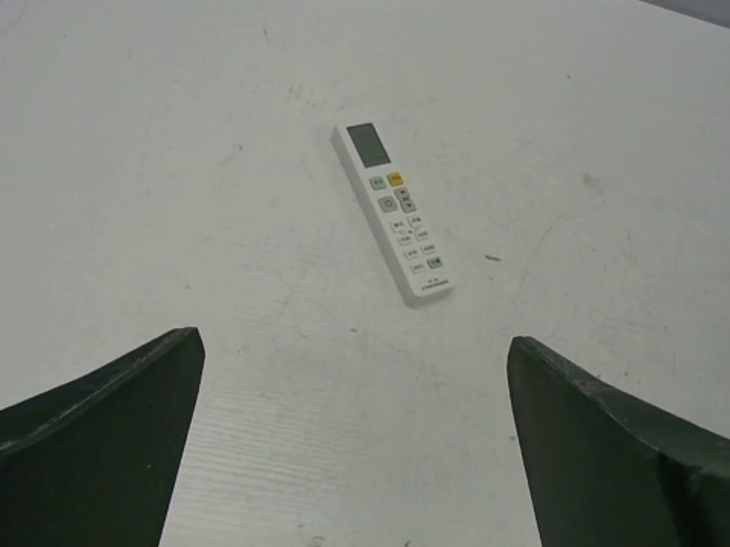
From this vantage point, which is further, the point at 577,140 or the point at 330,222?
the point at 577,140

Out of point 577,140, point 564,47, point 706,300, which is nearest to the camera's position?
point 706,300

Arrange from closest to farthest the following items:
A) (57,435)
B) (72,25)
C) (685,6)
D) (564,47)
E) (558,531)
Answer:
(57,435), (558,531), (72,25), (564,47), (685,6)

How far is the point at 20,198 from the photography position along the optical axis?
37.9cm

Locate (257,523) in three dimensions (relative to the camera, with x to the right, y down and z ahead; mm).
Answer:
(-60, 139, 331)

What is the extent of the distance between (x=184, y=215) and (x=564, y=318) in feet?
0.914

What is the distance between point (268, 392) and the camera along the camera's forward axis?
36.4 centimetres

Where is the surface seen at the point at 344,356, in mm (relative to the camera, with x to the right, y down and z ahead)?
(-13, 53, 385)

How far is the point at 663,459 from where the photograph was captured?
7.3 centimetres

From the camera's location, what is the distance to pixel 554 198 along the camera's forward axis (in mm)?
482

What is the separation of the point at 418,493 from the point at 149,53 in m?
0.367

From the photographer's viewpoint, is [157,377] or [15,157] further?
[15,157]

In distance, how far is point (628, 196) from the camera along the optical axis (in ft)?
1.649

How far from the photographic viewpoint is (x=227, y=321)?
376 mm

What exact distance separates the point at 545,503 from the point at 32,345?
320 millimetres

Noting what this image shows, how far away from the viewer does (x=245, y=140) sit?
1.432 feet

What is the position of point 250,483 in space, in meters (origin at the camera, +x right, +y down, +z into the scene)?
(-0.065, 0.120, 0.339)

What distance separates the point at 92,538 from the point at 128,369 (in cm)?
3.1

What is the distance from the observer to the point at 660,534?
7.0 cm

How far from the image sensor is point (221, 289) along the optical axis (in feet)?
1.261

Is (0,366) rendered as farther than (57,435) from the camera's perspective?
Yes

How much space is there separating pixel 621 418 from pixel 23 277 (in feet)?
1.192

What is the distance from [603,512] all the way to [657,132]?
0.540 meters
